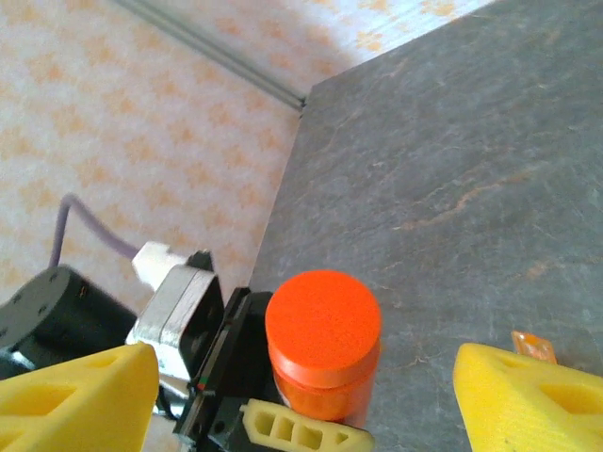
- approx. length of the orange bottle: 7 cm
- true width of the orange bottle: 5 cm
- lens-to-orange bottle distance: 16 cm
